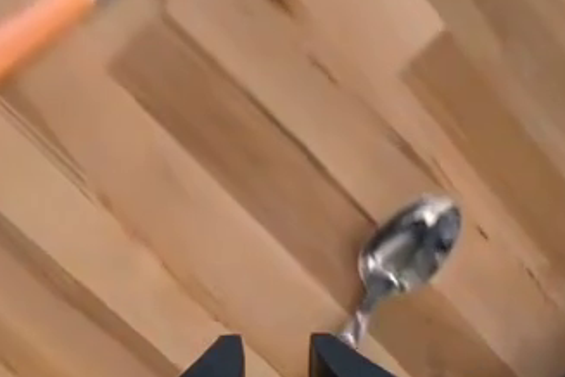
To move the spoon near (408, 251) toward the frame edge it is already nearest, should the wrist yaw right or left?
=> left
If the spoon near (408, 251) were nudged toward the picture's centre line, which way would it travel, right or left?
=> left
